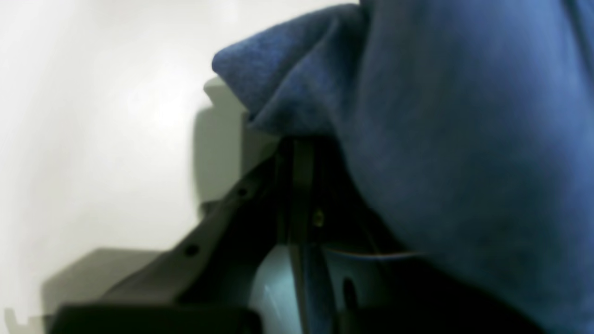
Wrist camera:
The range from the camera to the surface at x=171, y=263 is 5.8 cm.
